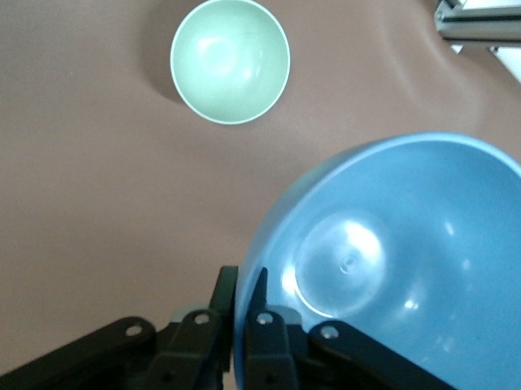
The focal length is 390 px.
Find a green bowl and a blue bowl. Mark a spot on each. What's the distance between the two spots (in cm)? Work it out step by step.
Green bowl: at (229, 52), depth ~ 46.2 cm
Blue bowl: at (419, 238), depth ~ 19.5 cm
Gap across the image ~ 20.5 cm
Depth gap = 46.2 - 19.5 = 26.7 cm
Distance = sqrt(gap across the image**2 + depth gap**2) = sqrt(20.5**2 + 26.7**2) = 33.7 cm
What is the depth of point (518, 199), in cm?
15.7
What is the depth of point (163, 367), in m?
0.09
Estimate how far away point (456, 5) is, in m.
0.55
